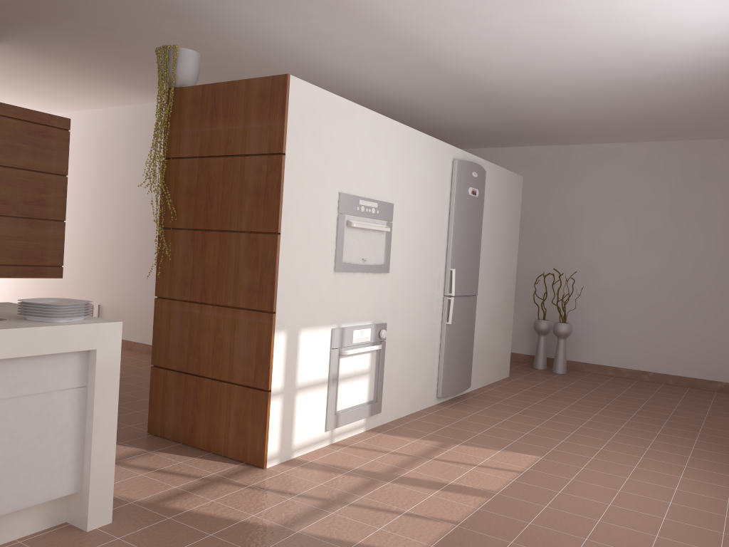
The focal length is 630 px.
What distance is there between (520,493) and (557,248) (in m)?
4.46

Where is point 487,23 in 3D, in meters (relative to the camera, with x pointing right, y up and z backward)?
(0.71, 1.44, -3.64)

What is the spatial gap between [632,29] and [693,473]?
255cm

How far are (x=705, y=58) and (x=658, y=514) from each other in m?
2.80

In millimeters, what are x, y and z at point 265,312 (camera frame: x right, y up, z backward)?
(-506, -199, -3240)

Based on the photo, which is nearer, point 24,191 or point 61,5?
point 61,5

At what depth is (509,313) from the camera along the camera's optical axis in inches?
244

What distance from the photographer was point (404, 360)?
4.41 meters

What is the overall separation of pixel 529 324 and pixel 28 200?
17.2 ft

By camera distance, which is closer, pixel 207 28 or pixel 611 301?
pixel 207 28

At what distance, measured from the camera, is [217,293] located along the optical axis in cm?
340

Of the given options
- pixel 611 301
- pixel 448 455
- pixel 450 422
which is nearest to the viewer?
pixel 448 455

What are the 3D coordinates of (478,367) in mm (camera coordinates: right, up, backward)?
(1016, -839, -5613)

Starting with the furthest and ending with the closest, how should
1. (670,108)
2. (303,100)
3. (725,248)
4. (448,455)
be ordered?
(725,248) → (670,108) → (448,455) → (303,100)

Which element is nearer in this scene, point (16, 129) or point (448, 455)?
point (448, 455)

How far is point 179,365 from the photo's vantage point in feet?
11.6

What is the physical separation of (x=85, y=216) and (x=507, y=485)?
548cm

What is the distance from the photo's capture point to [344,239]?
12.0ft

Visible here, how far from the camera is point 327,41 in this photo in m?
4.13

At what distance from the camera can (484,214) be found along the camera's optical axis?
216 inches

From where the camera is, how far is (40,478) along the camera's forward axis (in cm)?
227

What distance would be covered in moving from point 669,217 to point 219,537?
573cm

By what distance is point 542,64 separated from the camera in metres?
4.31
